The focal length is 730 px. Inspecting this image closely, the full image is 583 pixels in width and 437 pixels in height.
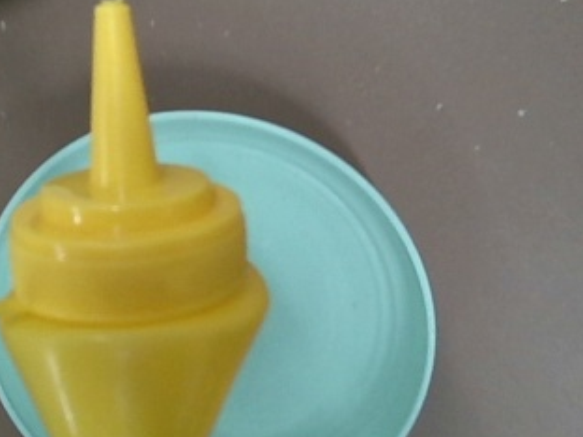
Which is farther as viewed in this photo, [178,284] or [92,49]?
[92,49]

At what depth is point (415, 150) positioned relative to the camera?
0.312 meters

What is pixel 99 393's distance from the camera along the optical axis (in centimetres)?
10.7

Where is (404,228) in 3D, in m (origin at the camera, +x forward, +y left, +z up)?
(0.323, -0.048, -0.004)

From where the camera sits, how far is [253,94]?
1.002 feet

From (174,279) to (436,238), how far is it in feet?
0.753

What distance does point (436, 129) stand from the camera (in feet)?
1.017

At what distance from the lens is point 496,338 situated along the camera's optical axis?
1.110 feet

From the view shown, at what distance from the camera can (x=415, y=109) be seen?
0.307 metres

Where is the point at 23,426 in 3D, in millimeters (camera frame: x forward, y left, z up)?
(326, 125, -97)

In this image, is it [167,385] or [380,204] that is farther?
[380,204]

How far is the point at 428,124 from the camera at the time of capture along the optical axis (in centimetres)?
30.9

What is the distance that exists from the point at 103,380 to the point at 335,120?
21.8 cm

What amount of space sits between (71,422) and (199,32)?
0.219 m

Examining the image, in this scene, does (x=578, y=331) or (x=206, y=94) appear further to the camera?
(x=578, y=331)

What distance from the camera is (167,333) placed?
109 mm

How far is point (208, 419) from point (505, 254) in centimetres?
23.3

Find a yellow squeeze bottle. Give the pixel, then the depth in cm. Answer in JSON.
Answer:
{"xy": [131, 314], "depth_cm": 10.7}
